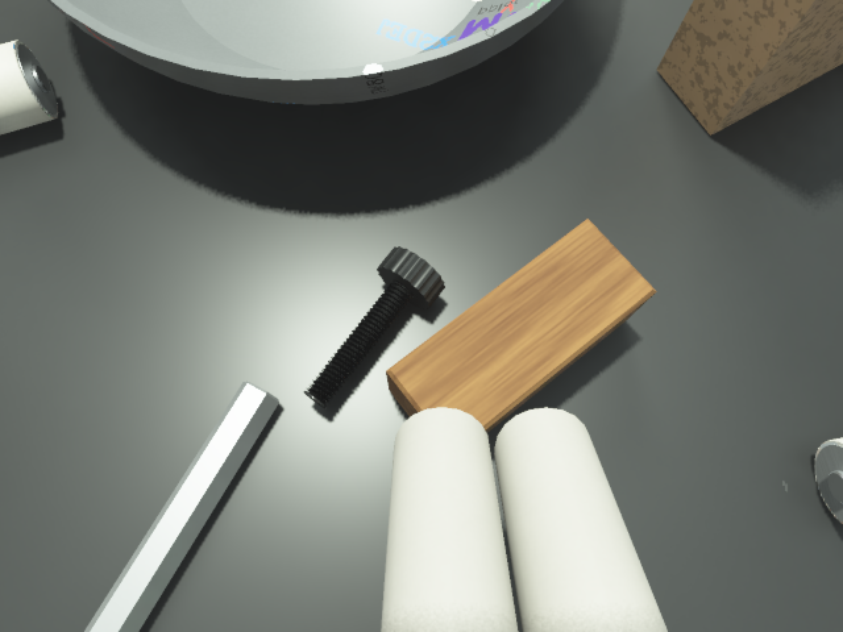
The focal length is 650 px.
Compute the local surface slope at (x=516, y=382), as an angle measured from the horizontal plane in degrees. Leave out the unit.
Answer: 0
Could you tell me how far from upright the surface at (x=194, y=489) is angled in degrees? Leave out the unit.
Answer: 90
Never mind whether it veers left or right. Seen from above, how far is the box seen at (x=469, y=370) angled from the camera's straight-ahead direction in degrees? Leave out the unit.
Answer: 50
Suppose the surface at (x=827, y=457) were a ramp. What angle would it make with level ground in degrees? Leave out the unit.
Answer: 90
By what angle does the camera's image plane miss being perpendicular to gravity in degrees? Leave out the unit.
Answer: 18
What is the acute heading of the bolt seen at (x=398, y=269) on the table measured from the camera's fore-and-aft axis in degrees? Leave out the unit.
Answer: 34
